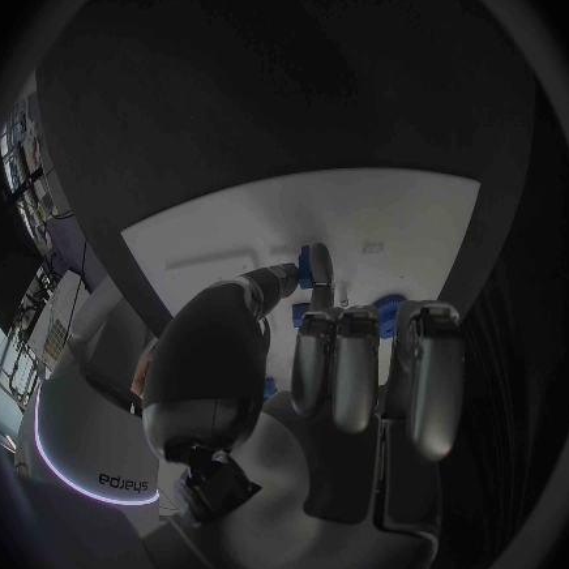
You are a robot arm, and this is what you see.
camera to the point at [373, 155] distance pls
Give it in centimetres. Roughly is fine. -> 11 centimetres.
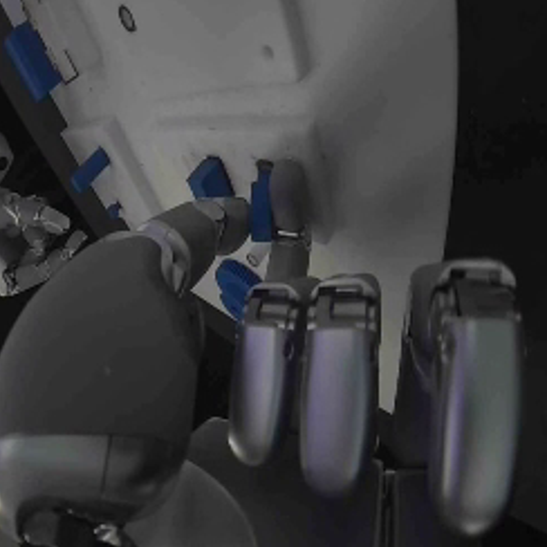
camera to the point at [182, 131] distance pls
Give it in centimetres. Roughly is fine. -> 15 centimetres.
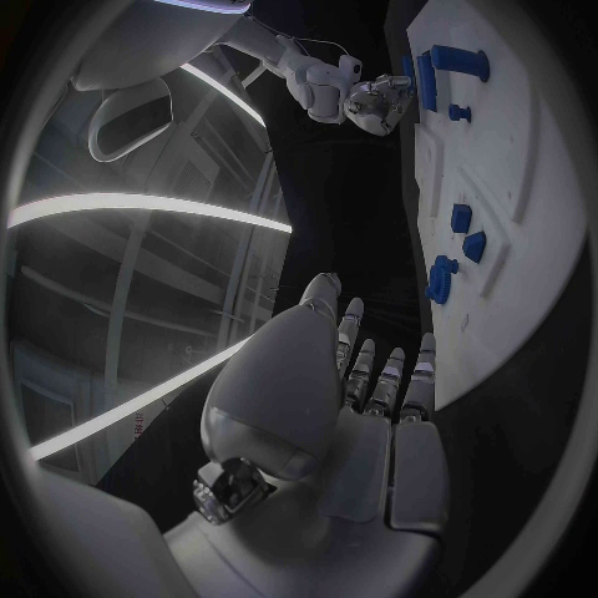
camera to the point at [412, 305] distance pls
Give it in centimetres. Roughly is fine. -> 96 centimetres.
